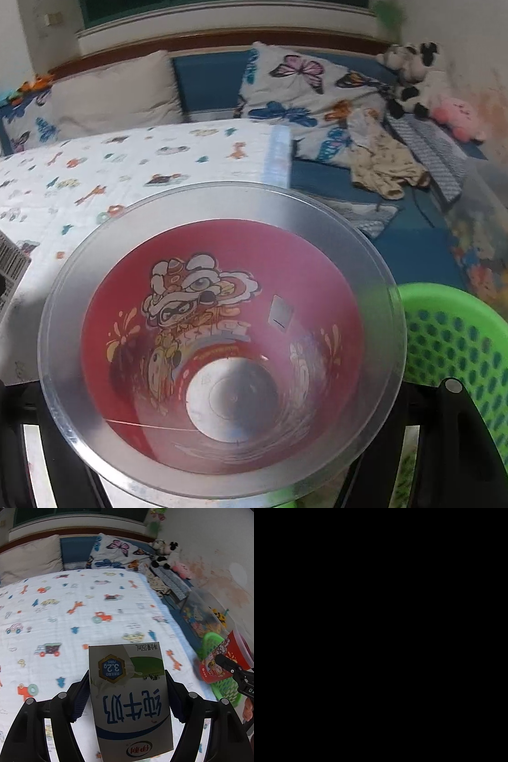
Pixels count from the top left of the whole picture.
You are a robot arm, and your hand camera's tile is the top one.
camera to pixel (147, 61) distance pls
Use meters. The camera sees pixel (147, 61) at a depth of 0.886 meters.
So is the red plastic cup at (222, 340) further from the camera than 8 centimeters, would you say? yep
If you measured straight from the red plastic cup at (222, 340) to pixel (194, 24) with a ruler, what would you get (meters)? The Euclidean distance from the red plastic cup at (222, 340) to pixel (194, 24) measures 1.937 meters.
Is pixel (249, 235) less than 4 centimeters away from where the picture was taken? nope
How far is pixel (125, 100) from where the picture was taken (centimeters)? Pixel (125, 100) sits 92.8 centimeters from the camera.
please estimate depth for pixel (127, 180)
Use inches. From the lens, pixel (127, 180) is about 14.1 inches away.
